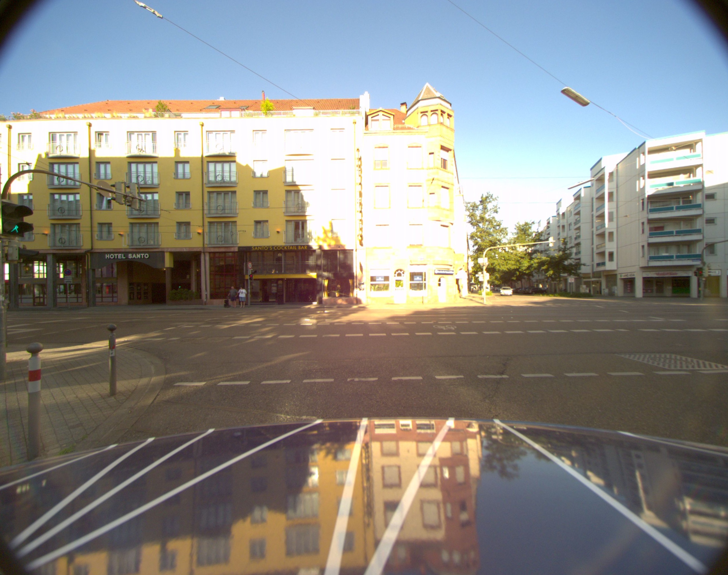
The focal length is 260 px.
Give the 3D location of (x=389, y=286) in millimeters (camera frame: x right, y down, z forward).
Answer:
(2709, -448, 28532)

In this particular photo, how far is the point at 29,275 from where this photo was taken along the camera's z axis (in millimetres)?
26846

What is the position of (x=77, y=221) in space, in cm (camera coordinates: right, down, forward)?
(-2577, -615, 2291)

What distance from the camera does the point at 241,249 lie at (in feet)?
74.7

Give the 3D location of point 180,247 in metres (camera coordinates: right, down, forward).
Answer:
(-16.57, -3.86, 22.92)

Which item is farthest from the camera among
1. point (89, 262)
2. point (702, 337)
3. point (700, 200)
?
point (700, 200)

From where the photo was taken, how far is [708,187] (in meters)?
28.7

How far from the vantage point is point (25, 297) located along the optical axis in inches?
1031

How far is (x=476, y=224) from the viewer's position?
173ft

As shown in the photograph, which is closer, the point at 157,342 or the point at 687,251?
the point at 157,342

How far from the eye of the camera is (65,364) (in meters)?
5.70

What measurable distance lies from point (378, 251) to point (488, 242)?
36921mm

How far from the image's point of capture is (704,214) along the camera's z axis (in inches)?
1141

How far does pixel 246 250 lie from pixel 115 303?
16.0m

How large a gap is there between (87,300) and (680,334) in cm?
3791

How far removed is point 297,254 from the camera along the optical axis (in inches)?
920

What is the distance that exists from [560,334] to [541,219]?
83.4m

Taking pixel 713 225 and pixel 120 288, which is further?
pixel 713 225

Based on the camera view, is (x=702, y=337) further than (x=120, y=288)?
No

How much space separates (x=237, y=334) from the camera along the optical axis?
903cm

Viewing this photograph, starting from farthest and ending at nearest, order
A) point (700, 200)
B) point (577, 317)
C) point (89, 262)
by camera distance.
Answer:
point (700, 200)
point (89, 262)
point (577, 317)

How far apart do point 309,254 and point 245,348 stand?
1716 cm

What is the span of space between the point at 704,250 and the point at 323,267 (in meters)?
43.2
